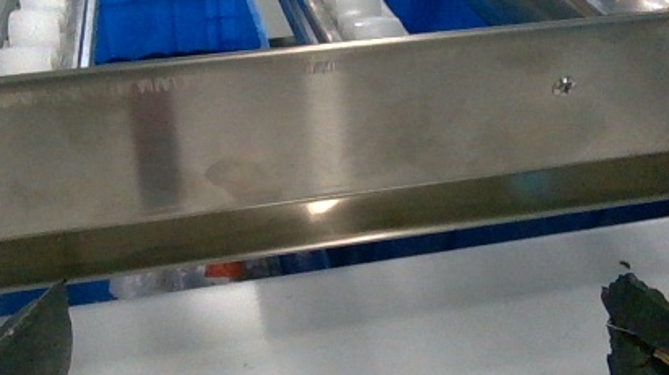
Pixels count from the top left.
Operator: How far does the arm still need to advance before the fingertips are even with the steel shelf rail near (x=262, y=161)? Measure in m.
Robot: Roughly 0.13 m.
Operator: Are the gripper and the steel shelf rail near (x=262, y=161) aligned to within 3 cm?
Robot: No.
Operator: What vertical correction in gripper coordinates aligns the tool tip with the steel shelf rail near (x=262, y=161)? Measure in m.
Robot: 0.05 m down.
